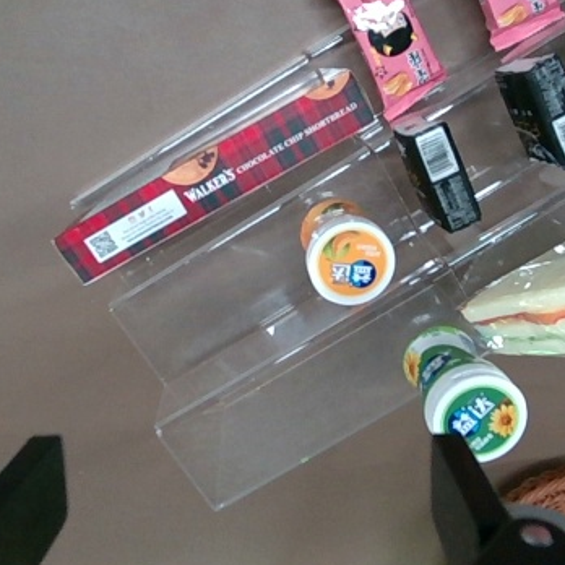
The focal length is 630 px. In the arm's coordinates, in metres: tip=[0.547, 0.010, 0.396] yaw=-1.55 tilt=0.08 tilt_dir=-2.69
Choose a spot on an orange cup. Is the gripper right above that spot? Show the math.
Orange cup: at (348, 258)
Going straight down, the gripper lands at: (267, 199)
Gap right in the picture ≈ 0.051 m
Gap up in the picture ≈ -0.016 m
Picture right, in the arm's axes = (cos(yaw), sin(yaw)) = (cos(-1.55), sin(-1.55)) = (0.021, -1.000)
Picture up, in the arm's axes = (-sin(yaw), cos(yaw)) = (1.000, 0.021)
Move = gap right × picture right + gap up × picture up = 0.051 × (0.021, -1.000) + (-0.016) × (1.000, 0.021) = (-0.015, -0.051) m
Target = tip + move = (0.547, 0.010) + (-0.015, -0.051) = (0.532, -0.041) m
Distance to move = √((-0.015)² + (-0.051)²) = 0.053 m
Lined up (within 0.02 m)? 0.053 ≥ 0.02, so no
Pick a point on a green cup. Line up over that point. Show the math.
Green cup: at (476, 409)
Going straight down, the gripper lands at: (267, 199)
Gap right in the picture ≈ 0.115 m
Gap up in the picture ≈ -0.090 m
Picture right, in the arm's axes = (cos(yaw), sin(yaw)) = (cos(-1.55), sin(-1.55)) = (0.021, -1.000)
Picture up, in the arm's axes = (-sin(yaw), cos(yaw)) = (1.000, 0.021)
Move = gap right × picture right + gap up × picture up = 0.115 × (0.021, -1.000) + (-0.090) × (1.000, 0.021) = (-0.088, -0.117) m
Target = tip + move = (0.547, 0.010) + (-0.088, -0.117) = (0.459, -0.107) m
Distance to move = √((-0.088)² + (-0.117)²) = 0.146 m
Lined up to begin with (within 0.02 m)? 0.146 ≥ 0.02, so no
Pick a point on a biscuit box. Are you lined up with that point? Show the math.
Biscuit box: at (211, 182)
Going straight down, the gripper lands at: (267, 199)
Gap right in the picture ≈ -0.037 m
Gap up in the picture ≈ 0.026 m
Picture right, in the arm's axes = (cos(yaw), sin(yaw)) = (cos(-1.55), sin(-1.55)) = (0.021, -1.000)
Picture up, in the arm's axes = (-sin(yaw), cos(yaw)) = (1.000, 0.021)
Move = gap right × picture right + gap up × picture up = -0.037 × (0.021, -1.000) + 0.026 × (1.000, 0.021) = (0.025, 0.038) m
Target = tip + move = (0.547, 0.010) + (0.025, 0.038) = (0.572, 0.048) m
Distance to move = √(0.025² + 0.038²) = 0.045 m
Lined up (within 0.02 m)? 0.045 ≥ 0.02, so no
